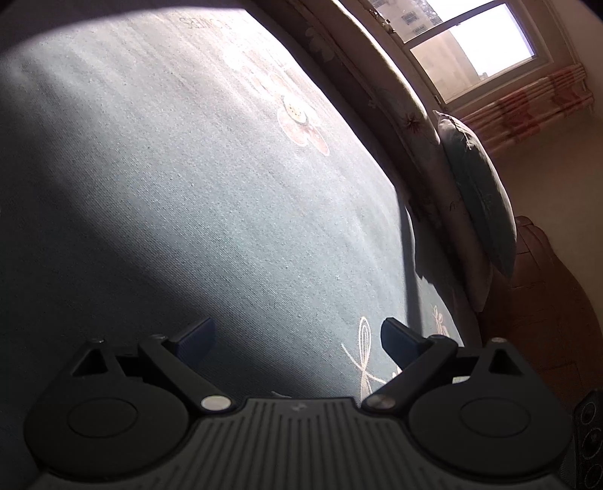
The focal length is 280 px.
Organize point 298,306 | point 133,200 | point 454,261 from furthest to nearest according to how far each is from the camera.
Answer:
point 454,261, point 298,306, point 133,200

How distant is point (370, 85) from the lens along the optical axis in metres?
0.739

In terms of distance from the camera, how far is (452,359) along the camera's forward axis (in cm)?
8.4

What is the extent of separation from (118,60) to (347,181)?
1.185 ft

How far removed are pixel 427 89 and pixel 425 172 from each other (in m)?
1.668

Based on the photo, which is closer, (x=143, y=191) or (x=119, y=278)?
(x=119, y=278)

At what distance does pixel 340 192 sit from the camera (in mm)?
392

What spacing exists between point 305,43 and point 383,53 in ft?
0.846

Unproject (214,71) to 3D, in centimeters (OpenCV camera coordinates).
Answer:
(-9.9, -21.5, 26.9)

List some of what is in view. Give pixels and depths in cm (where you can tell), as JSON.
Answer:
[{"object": "blue pillow", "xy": [478, 196], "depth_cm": 83.0}, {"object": "sheet", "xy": [188, 188], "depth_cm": 18.6}, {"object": "dragonfly motif", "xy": [364, 358], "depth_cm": 27.4}, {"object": "window", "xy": [471, 48]}]

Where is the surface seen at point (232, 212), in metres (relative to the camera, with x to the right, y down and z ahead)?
(-0.051, -0.032, 0.211)

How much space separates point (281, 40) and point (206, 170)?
580 mm

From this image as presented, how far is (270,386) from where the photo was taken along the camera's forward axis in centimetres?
17.4

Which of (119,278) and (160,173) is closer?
(119,278)

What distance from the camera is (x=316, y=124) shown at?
1.432 ft

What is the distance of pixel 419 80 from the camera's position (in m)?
1.860

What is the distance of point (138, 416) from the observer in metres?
0.047

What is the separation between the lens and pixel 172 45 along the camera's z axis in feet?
0.744
